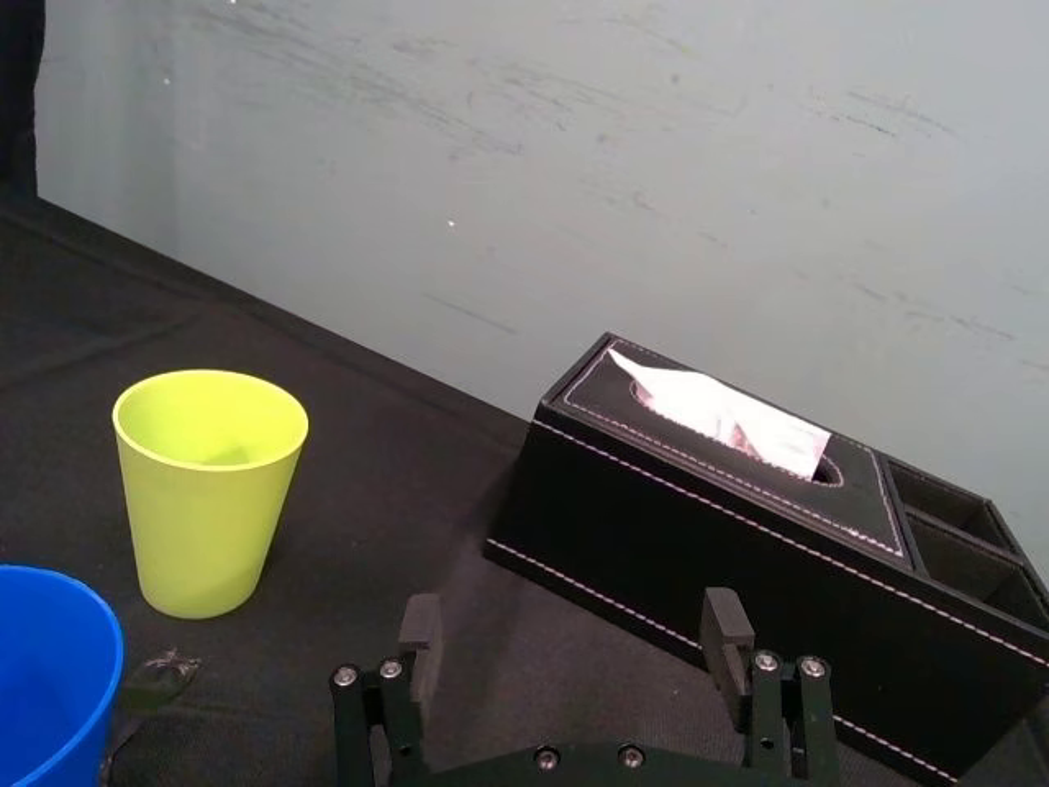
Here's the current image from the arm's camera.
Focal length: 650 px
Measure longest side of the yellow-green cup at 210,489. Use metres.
About 0.096 metres.
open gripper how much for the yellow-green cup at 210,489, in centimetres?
About 5.6 centimetres.
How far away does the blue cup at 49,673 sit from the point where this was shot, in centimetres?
About 16.6 centimetres.
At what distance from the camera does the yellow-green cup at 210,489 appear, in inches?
About 8.3 inches.
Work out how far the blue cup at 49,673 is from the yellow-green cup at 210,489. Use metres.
About 0.065 metres.
